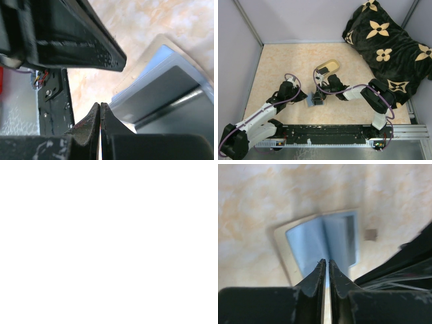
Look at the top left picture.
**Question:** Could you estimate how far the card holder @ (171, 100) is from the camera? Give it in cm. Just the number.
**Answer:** 17.5

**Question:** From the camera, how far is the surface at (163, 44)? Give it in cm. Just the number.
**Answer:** 19.9

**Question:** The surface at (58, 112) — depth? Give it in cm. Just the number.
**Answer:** 32.8

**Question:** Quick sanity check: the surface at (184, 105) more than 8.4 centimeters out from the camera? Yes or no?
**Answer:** Yes.

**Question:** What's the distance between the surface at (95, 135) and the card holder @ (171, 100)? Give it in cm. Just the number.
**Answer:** 12.5

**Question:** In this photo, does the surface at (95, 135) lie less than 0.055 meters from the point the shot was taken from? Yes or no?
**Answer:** No.

